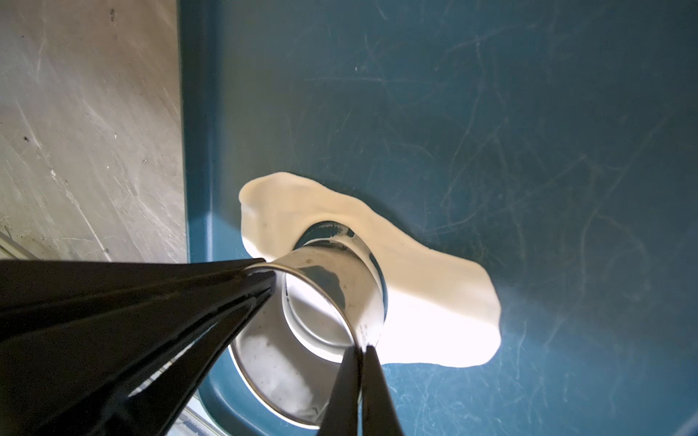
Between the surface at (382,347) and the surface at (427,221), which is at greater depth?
surface at (382,347)
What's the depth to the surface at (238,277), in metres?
0.112
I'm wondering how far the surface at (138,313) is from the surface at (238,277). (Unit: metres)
0.038
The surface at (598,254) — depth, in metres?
0.094
